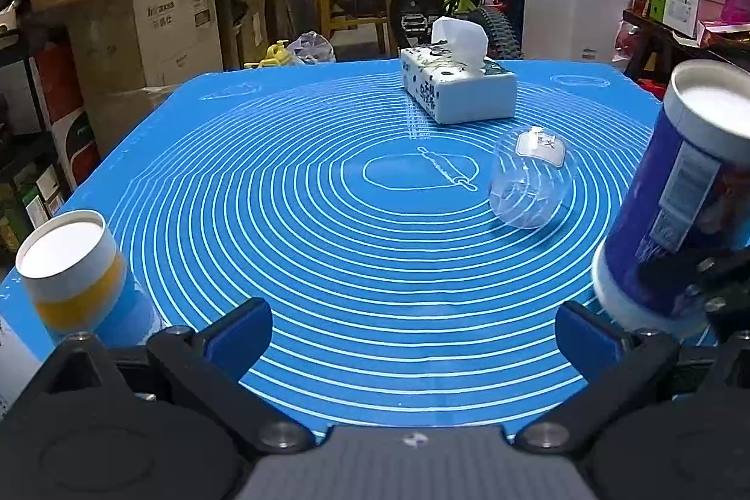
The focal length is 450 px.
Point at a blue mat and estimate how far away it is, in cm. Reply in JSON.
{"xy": [356, 225], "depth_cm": 30.5}
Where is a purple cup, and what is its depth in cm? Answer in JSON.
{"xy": [690, 201], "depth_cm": 16.6}
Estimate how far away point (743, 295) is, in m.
0.135
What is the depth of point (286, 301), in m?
0.242
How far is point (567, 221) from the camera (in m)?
0.306
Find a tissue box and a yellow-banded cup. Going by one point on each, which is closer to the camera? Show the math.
Tissue box: pixel (458, 87), depth ≈ 42.5 cm
Yellow-banded cup: pixel (79, 273), depth ≈ 14.0 cm
Depths: 14.0 < 42.5
Closer: yellow-banded cup
